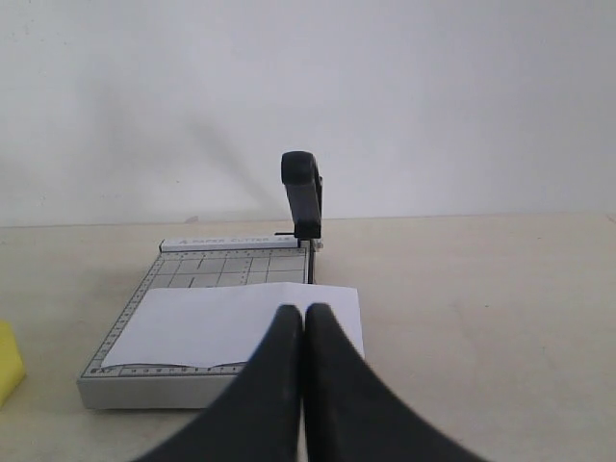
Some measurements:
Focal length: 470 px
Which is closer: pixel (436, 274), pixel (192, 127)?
Pixel (436, 274) is in front.
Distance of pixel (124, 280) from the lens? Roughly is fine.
It's roughly 58 centimeters from the lens.
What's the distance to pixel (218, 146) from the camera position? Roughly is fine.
Looks like 67 centimeters.
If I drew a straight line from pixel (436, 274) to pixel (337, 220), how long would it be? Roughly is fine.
Roughly 19 centimeters in a straight line.
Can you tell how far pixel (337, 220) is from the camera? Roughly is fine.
I'd say 70 centimeters.
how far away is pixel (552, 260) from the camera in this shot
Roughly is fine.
I'd say 56 centimeters.
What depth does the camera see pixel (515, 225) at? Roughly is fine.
Roughly 65 centimeters.
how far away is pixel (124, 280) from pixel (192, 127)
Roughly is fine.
They're about 22 centimeters apart.
